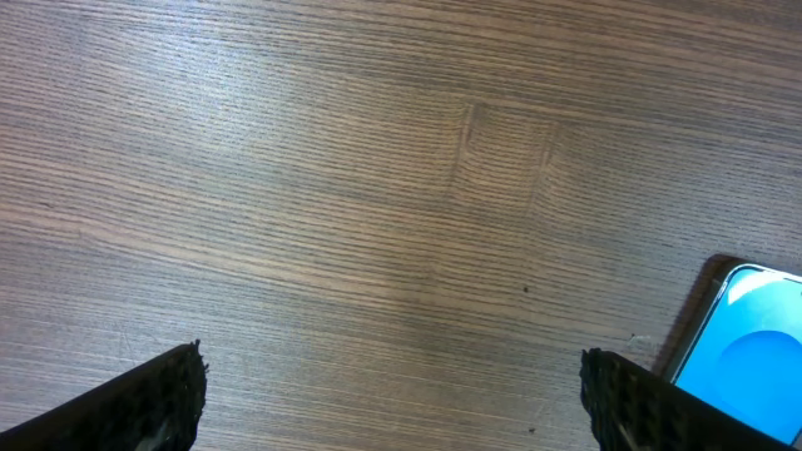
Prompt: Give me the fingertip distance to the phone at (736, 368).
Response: 0.190 metres

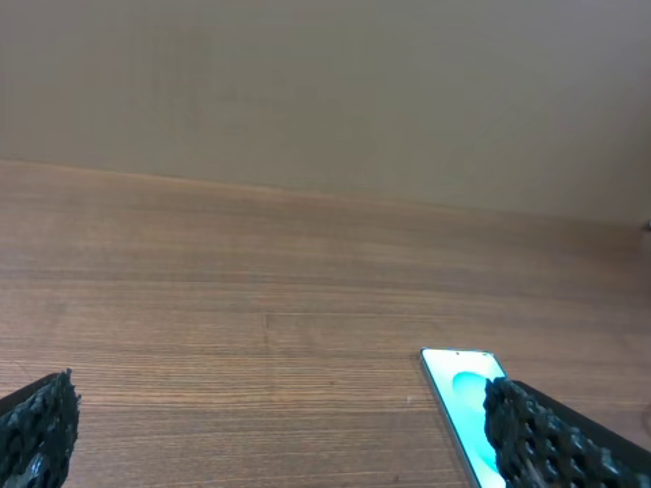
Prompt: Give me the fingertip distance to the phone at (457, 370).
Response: 0.307 metres

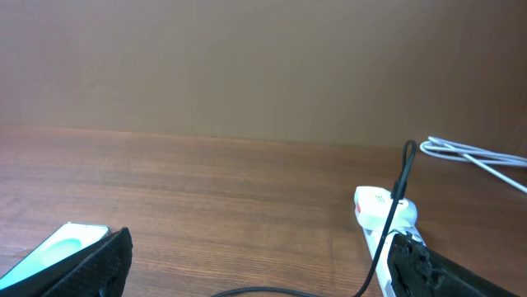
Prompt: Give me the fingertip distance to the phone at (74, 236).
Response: 0.347 metres

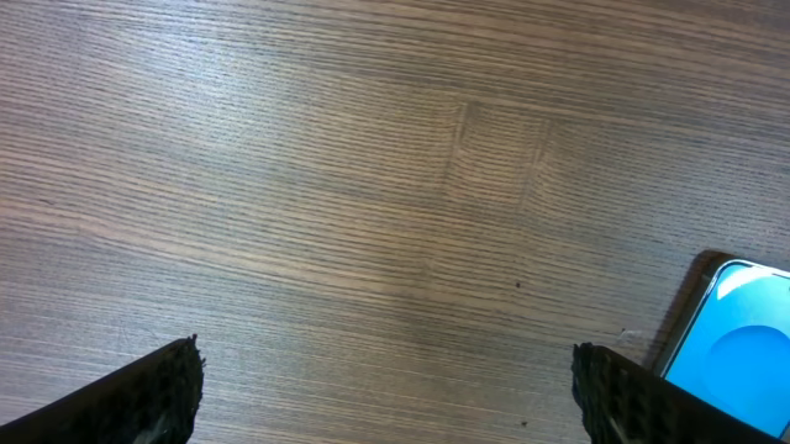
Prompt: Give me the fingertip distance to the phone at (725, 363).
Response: 0.190 metres

